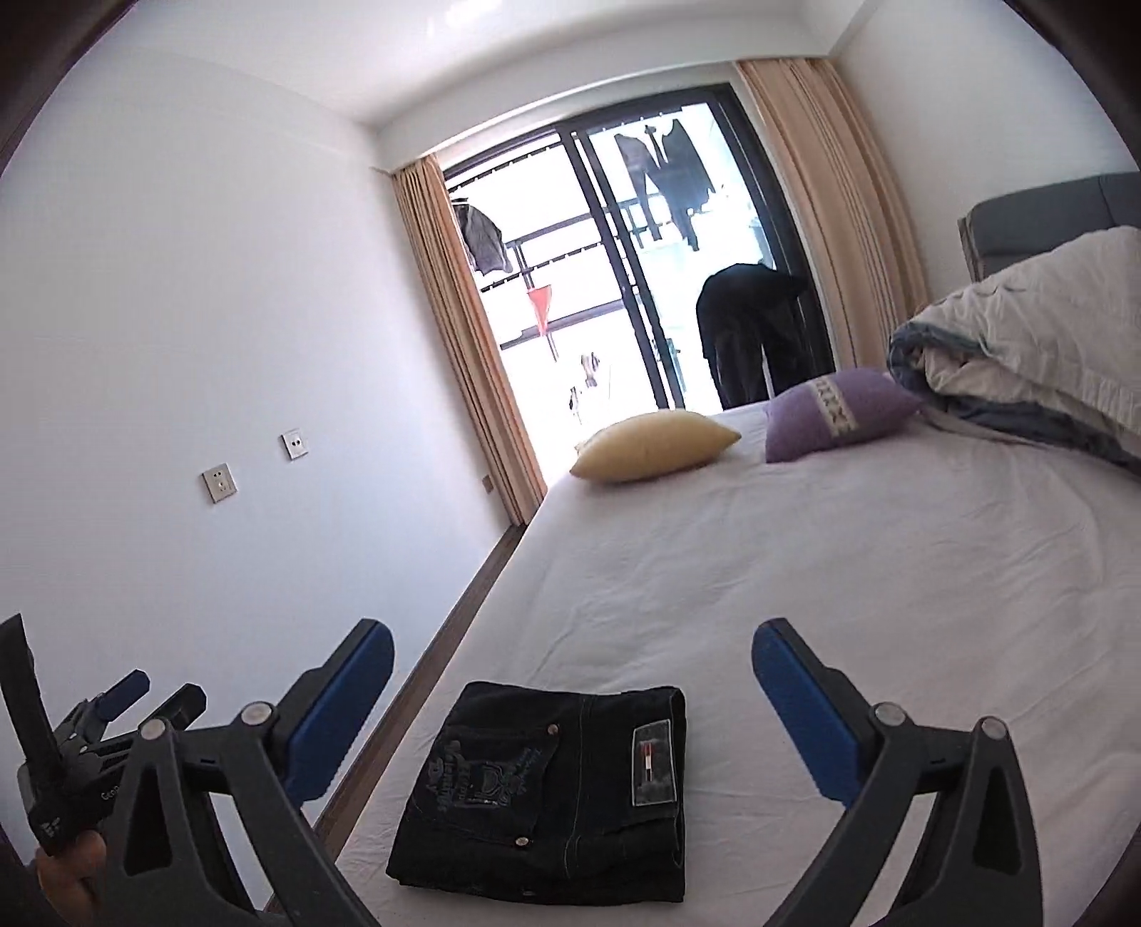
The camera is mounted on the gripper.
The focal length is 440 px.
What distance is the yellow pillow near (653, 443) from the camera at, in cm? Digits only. 102.3
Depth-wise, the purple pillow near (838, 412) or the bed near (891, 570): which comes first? bed
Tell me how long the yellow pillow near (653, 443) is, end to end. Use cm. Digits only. 39.5
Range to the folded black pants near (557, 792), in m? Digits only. 0.311
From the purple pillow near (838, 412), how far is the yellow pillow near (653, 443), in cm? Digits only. 45.4
